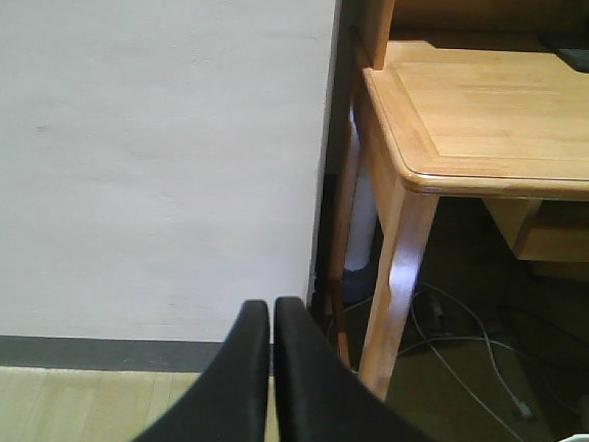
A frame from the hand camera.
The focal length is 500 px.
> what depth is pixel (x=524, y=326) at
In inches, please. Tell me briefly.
55.8 in or so.
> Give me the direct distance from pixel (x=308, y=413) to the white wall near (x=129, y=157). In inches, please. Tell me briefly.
Straight line: 33.3 in.
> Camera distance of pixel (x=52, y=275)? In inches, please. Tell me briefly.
Depth: 40.3 in.
